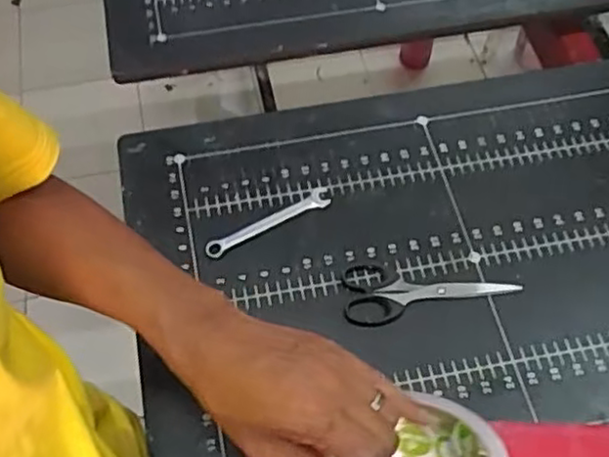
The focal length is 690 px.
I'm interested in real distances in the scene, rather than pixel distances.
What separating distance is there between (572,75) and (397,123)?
0.685ft

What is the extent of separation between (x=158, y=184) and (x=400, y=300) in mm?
258

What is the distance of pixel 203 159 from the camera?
689 millimetres

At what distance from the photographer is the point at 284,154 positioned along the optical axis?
0.691 metres

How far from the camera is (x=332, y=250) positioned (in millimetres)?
635

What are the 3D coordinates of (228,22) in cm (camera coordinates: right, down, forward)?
(-8.8, -23.8, 78.8)

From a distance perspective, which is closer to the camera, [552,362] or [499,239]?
[552,362]

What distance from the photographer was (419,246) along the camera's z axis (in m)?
0.642

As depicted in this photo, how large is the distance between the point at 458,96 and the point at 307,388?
1.509 feet

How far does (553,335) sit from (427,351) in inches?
4.33

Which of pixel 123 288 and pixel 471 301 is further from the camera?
pixel 471 301

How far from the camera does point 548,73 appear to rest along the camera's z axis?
0.767 m

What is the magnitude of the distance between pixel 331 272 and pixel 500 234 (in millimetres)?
165

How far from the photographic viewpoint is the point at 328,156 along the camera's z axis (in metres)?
0.691

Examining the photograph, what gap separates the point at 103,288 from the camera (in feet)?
1.410

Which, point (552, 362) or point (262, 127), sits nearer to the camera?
point (552, 362)

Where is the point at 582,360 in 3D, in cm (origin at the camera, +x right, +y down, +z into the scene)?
(23.3, 11.1, 59.2)

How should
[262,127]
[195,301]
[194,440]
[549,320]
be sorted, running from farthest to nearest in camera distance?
1. [262,127]
2. [549,320]
3. [194,440]
4. [195,301]

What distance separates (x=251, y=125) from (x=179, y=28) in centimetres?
16.1

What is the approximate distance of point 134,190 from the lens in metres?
0.666

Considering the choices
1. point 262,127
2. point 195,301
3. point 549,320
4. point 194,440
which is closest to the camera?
point 195,301

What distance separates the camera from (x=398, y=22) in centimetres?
79.1

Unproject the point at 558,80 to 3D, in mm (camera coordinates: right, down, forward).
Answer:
(273, -159, 754)
